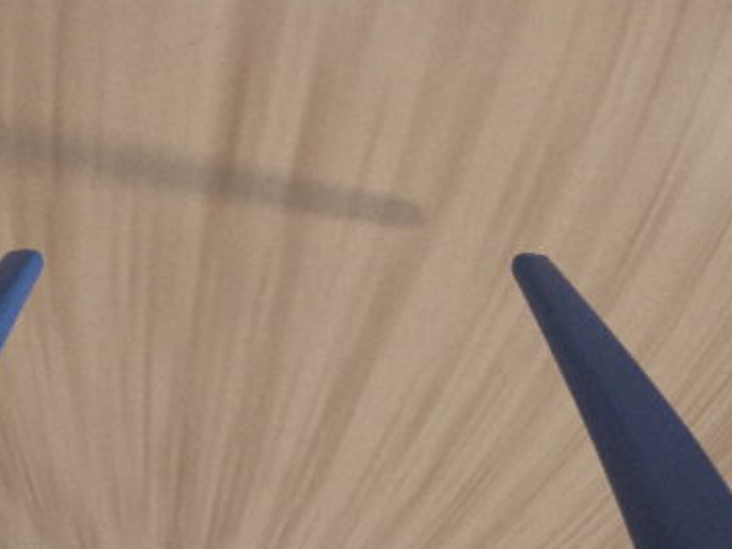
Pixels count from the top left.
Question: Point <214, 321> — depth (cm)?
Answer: Roughly 11.4 cm.

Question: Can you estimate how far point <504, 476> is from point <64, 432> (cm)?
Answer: I'd say 13.0 cm.

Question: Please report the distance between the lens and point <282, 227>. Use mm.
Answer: 102 mm.

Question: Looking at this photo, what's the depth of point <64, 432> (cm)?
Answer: Maybe 13.3 cm.

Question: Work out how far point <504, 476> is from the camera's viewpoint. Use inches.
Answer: Depth: 6.5 in.

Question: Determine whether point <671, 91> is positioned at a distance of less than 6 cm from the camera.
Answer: nope

